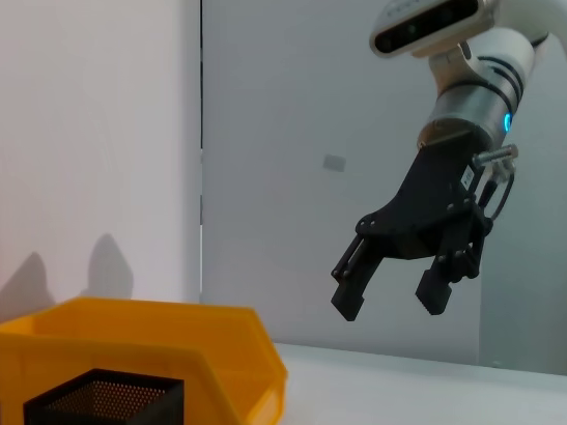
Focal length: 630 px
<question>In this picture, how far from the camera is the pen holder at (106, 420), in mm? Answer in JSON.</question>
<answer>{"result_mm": 362}</answer>
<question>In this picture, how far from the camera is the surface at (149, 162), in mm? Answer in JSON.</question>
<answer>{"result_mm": 809}</answer>
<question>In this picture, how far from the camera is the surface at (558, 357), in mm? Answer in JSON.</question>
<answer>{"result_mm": 2572}</answer>
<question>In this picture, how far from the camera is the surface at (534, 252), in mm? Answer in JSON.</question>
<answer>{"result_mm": 2586}</answer>
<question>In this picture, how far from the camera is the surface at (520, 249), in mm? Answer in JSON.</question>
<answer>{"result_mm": 2601}</answer>
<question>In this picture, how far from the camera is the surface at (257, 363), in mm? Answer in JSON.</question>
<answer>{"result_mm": 587}</answer>
